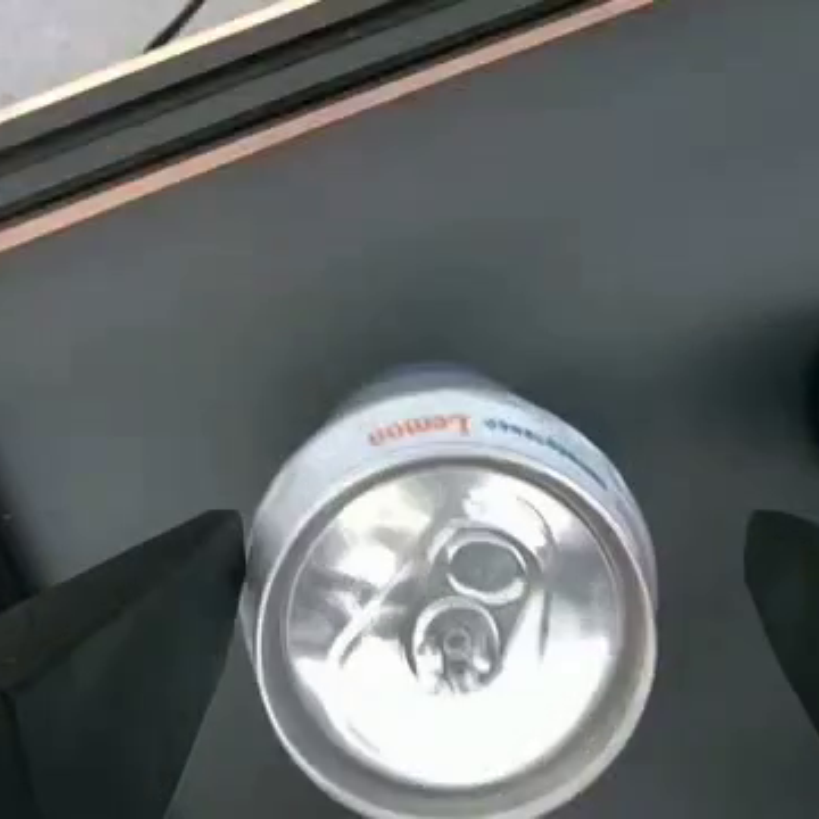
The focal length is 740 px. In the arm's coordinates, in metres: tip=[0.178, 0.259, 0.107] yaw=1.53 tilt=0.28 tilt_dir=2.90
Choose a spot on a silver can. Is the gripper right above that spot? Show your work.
Silver can: pixel (451, 601)
Spot straight below the gripper: (508, 545)
Gap right in the image ≈ -0.009 m
Gap up in the image ≈ -0.006 m
Image right, in the arm's axes = (cos(yaw), sin(yaw)) = (cos(1.53), sin(1.53)) = (0.041, 0.999)
Image up, in the arm's axes = (-sin(yaw), cos(yaw)) = (-0.999, 0.041)
Move = gap right · image right + gap up · image up = -0.009 · (0.041, 0.999) + (-0.006) · (-0.999, 0.041) = (0.006, -0.009) m
Target = tip + move = (0.178, 0.259) + (0.006, -0.009) = (0.184, 0.250) m
Distance to move = √(0.006² + (-0.009)²) = 0.011 m
Lined up (within 0.02 m)? 0.011 < 0.02, so yes
